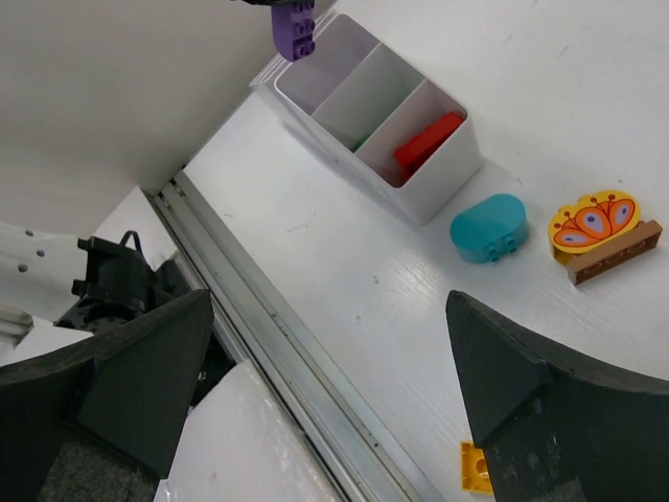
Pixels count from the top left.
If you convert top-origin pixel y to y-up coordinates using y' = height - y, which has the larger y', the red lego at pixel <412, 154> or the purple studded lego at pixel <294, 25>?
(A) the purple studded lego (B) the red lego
(A)

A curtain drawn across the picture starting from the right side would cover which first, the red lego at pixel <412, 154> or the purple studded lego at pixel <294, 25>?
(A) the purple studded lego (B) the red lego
(B)

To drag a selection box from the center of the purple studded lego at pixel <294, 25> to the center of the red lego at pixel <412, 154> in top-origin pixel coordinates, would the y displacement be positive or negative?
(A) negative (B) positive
(B)

